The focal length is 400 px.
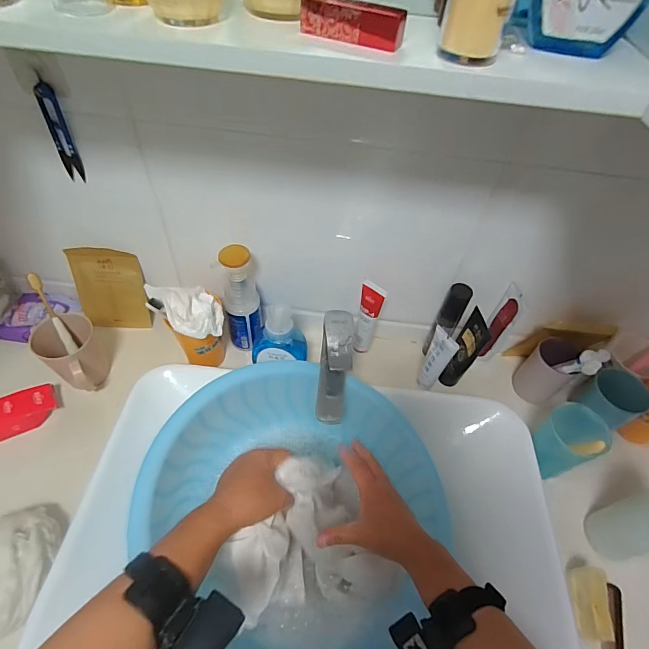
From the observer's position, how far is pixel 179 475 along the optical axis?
0.487m

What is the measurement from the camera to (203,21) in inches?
12.09

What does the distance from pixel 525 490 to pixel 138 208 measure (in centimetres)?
66.7

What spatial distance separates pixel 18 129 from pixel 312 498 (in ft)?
1.915

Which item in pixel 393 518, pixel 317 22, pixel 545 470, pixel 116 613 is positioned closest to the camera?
pixel 116 613

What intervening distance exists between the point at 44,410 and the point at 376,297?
0.526 meters

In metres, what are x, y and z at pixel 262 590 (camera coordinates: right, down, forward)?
(-0.065, 0.282, 0.405)

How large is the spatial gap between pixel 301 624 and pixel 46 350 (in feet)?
1.680

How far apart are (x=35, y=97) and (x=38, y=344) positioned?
319 millimetres

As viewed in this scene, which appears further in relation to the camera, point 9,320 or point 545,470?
point 9,320

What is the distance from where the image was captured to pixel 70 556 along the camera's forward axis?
44.4 cm

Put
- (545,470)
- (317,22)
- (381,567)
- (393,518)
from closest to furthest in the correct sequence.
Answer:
1. (317,22)
2. (393,518)
3. (381,567)
4. (545,470)

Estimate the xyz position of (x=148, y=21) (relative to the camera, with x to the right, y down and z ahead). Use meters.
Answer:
(-0.131, -0.224, 0.305)

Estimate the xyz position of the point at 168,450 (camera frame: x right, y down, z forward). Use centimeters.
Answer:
(-17.5, 14.2, 43.5)

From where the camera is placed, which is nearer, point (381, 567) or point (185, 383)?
point (381, 567)

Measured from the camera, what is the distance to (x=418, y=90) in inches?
11.76

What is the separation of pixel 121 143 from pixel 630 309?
83.4 centimetres

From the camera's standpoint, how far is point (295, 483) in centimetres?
42.8

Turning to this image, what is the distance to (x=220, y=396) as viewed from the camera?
504 millimetres

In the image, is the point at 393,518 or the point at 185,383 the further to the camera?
the point at 185,383

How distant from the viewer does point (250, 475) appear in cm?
39.4

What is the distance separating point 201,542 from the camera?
12.83 inches

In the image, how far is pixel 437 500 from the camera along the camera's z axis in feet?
1.684
